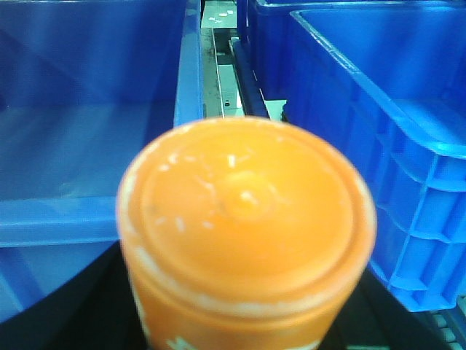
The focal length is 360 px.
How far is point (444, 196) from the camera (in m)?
0.240
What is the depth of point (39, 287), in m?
0.208
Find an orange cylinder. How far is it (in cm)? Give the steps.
Position in the image: (247, 219)
Opposite edges: (119, 233), (375, 233)
Apparent span = 375 - 119 = 256 px
True span ≈ 5.2 cm
Depth = focal length · true span / apparent span = 360 · 5.2 / 256 = 7.3 cm
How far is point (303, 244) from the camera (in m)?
0.070
